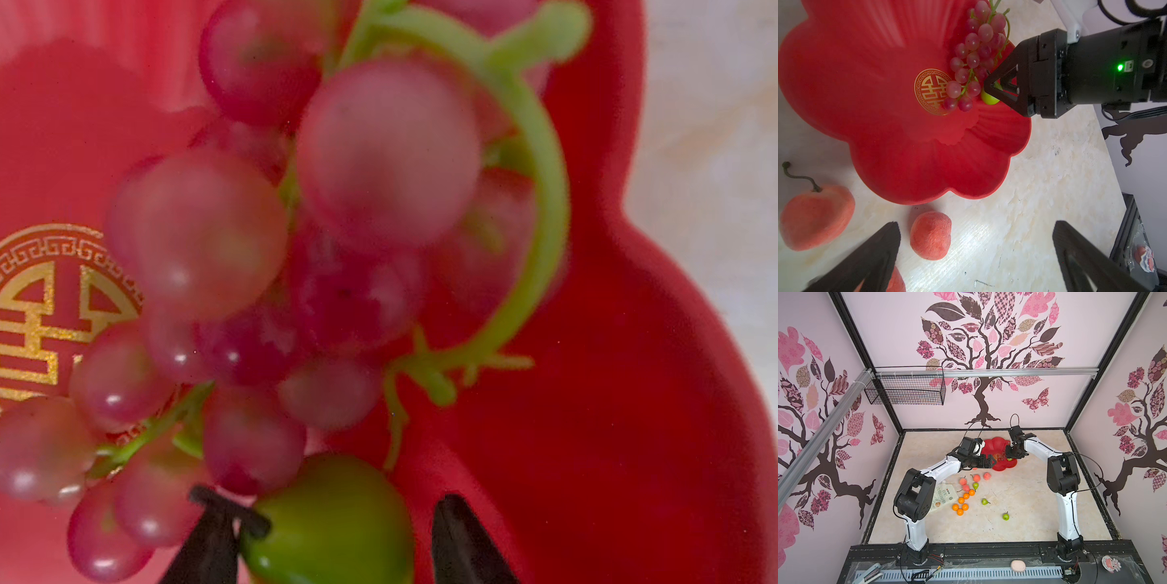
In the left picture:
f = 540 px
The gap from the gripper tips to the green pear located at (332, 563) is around 0.6 centimeters.
